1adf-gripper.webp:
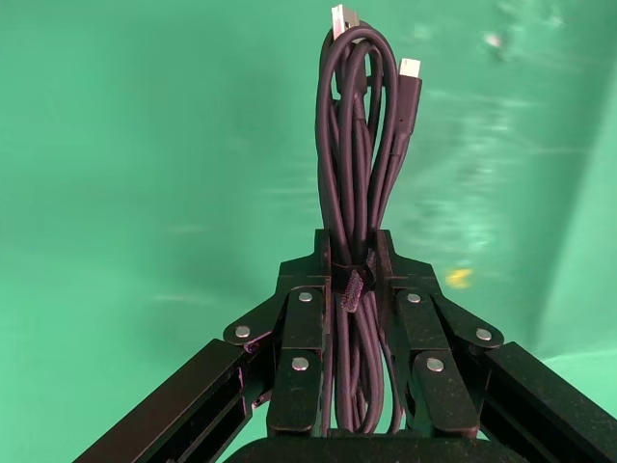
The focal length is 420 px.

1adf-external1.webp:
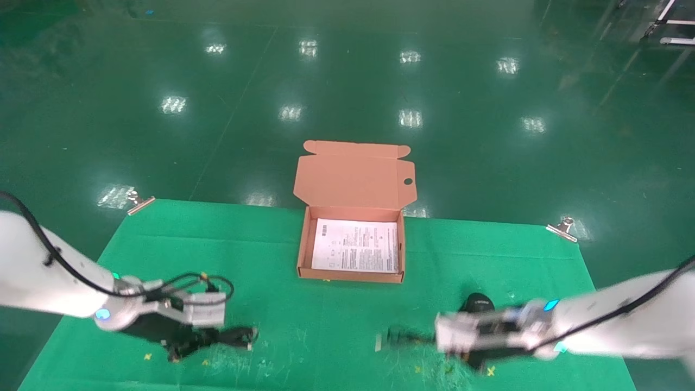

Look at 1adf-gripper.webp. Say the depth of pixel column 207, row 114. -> I'd estimate 0.201 meters.
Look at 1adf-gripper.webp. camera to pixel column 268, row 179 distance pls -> Pixel column 268, row 179 sits about 0.205 meters away.
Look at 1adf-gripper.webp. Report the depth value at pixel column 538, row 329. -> 0.206 meters from the camera.
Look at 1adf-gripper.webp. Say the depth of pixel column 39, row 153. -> Maybe 0.215 meters.
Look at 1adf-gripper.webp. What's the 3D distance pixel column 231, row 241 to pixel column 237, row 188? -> Around 0.027 meters, point to point.
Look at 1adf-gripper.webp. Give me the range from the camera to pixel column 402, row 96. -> Estimated at 0.141 meters.
